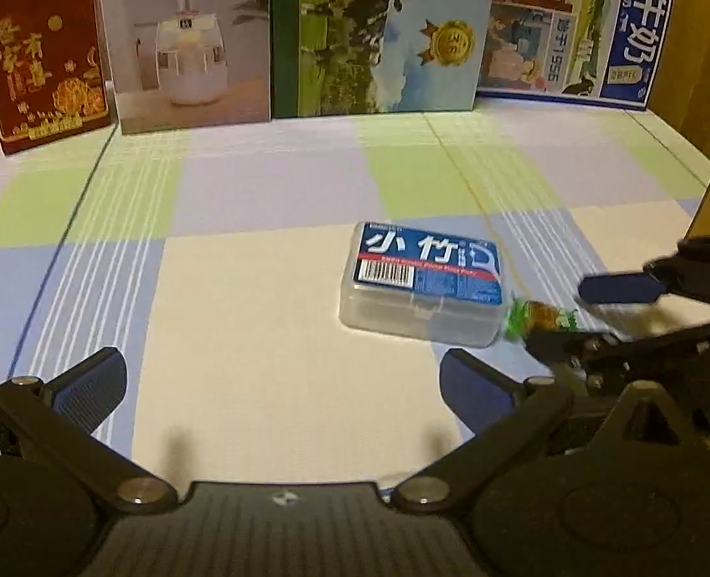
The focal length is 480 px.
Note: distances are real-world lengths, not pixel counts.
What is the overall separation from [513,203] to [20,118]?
40.3cm

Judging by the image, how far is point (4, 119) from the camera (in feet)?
0.995

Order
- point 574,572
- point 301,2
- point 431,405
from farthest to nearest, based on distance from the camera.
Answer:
point 301,2
point 431,405
point 574,572

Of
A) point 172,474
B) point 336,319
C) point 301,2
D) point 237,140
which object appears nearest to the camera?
point 172,474

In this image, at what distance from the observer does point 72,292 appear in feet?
0.785

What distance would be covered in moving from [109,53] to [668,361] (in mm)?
405

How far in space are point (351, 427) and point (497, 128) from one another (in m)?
0.332

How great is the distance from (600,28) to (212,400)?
1.734 ft

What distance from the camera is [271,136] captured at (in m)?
0.376

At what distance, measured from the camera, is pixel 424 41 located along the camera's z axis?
0.379 metres

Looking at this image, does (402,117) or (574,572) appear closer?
(574,572)

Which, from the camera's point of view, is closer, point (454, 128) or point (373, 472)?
point (373, 472)

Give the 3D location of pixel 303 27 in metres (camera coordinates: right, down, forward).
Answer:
(-0.036, -0.206, 0.341)

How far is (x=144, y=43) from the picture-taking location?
12.20 inches

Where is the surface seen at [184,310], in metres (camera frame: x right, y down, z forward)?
(-0.089, 0.013, 0.243)

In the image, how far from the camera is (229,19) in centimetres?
31.9

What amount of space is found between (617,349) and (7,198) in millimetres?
396

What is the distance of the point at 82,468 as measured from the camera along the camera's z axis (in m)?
0.062

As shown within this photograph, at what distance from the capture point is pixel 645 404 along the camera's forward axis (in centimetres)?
8.5

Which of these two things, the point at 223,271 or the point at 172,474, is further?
the point at 223,271

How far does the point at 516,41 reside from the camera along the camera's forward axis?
1.423 ft

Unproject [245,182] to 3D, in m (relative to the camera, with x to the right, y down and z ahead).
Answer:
(-0.077, -0.074, 0.328)

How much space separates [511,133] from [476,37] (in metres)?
0.095
